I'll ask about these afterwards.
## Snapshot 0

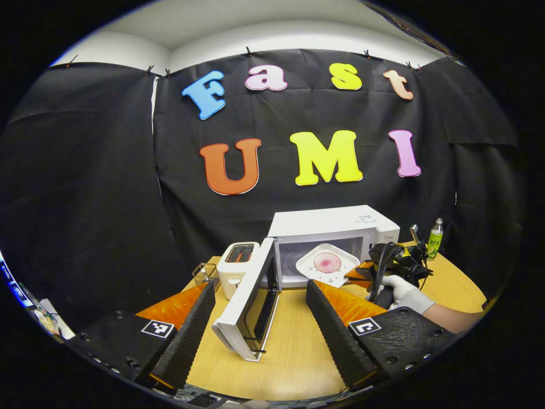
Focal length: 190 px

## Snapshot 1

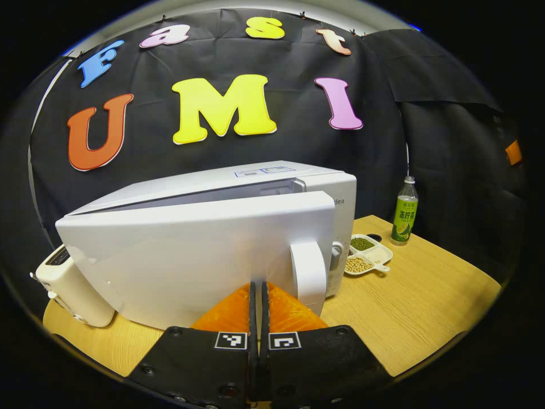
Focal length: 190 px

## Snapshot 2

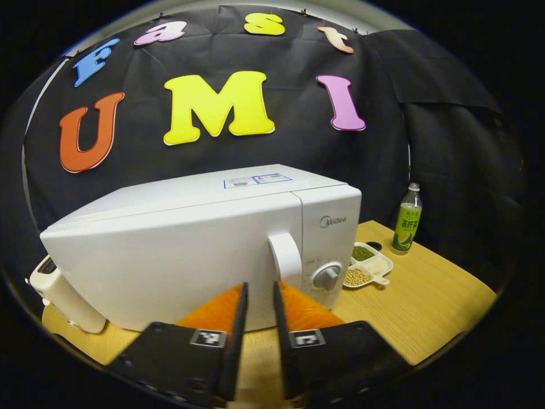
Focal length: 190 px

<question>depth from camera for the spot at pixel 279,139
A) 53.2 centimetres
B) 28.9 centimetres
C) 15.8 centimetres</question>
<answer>A</answer>
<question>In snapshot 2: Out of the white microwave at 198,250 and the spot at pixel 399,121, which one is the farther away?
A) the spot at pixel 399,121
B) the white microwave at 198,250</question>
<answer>A</answer>
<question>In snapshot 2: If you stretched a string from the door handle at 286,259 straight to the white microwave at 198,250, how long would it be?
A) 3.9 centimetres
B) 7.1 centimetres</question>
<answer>B</answer>
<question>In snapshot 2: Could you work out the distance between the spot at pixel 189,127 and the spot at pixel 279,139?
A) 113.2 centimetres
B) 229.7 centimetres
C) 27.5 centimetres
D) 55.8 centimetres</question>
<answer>C</answer>
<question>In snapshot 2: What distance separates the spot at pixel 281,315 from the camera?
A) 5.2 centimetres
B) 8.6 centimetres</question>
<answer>B</answer>
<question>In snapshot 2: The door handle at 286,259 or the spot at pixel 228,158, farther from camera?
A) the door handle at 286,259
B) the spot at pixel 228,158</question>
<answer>B</answer>
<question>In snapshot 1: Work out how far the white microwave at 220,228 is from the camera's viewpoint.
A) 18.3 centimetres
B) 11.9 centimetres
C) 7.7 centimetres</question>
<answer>B</answer>
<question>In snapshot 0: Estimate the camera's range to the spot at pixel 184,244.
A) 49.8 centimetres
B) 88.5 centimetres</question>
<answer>B</answer>
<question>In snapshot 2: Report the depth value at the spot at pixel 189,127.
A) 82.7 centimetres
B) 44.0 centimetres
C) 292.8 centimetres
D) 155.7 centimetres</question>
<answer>B</answer>
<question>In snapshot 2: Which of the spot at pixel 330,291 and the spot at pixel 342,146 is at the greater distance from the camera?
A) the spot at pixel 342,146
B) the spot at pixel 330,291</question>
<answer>A</answer>
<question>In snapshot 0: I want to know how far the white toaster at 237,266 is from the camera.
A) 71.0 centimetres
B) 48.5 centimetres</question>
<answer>B</answer>
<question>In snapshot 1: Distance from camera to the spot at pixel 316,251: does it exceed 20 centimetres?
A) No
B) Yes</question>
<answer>A</answer>
